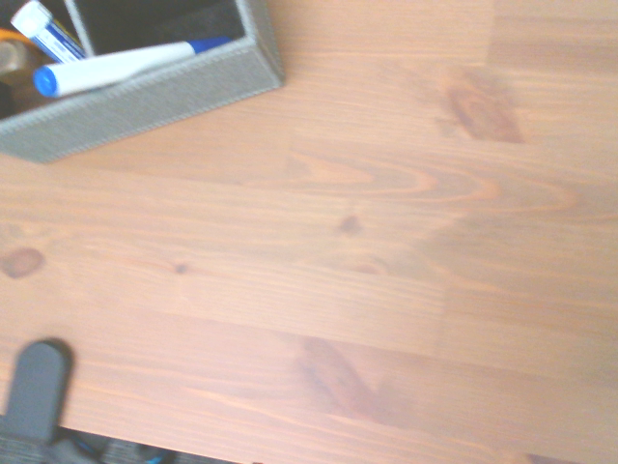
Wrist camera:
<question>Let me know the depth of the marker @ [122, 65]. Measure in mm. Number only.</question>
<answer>303</answer>
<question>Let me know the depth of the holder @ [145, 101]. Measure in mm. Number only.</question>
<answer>340</answer>
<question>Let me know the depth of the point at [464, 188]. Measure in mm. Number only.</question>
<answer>361</answer>
